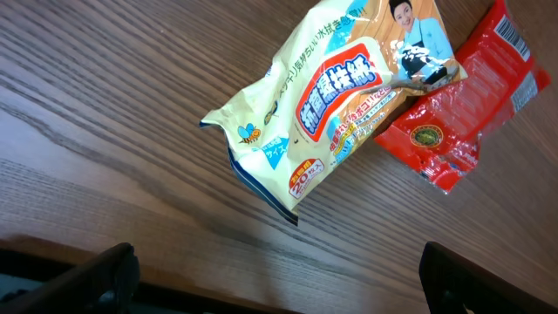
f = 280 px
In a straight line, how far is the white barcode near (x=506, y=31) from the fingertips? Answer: approximately 291 millimetres
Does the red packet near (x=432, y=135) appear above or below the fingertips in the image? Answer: above
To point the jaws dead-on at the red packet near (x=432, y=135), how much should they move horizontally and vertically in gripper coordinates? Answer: right: 146 millimetres / down: 27 millimetres
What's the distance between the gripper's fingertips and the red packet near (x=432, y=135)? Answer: approximately 234 millimetres
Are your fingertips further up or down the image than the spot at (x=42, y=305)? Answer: up
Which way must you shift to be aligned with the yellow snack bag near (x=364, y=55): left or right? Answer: right
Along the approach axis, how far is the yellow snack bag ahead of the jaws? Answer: approximately 153 millimetres
